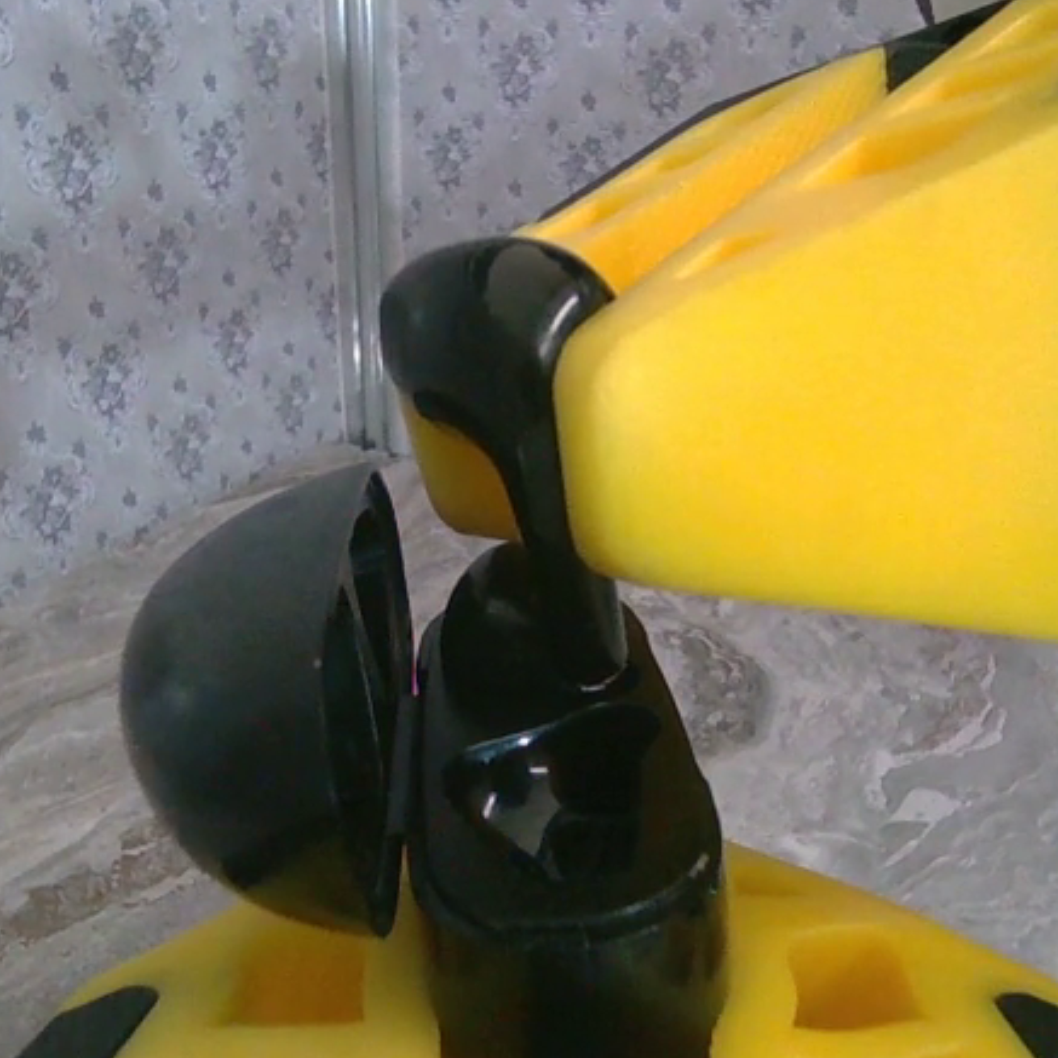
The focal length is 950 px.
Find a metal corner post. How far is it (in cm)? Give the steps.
Position in the image: (354, 199)
Opposite edges: (334, 205), (399, 203)
Apparent span = √((399 − 334)² + (205 − 203)²) = 65 px
Actual span ≈ 5.3 cm
Depth = focal length × actual span ÷ apparent span = 950 × 5.3 ÷ 65 = 77.5 cm
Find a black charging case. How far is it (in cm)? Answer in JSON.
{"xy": [560, 889], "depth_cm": 5.6}
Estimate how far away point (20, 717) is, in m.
0.455
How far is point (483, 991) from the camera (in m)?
0.056
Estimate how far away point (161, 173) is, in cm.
61.3
